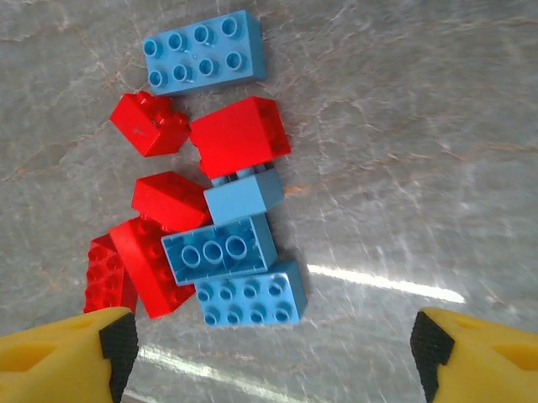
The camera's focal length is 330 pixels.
If I poke the right side of the red lego at column 155, row 129, as seen in the image, does it move closer to the small blue lego at column 238, row 248?
No.

With y pointing up, when moving the mouse from the small blue lego at column 238, row 248 to the light blue four-stud lego at column 215, row 52, is the vertical offset negative or positive?
Positive.

If the small blue lego at column 238, row 248 and the red lego at column 155, row 129 were both pushed leftward across the camera's view, which of the red lego at column 155, row 129 or the small blue lego at column 238, row 248 would be in the lead?
The red lego.

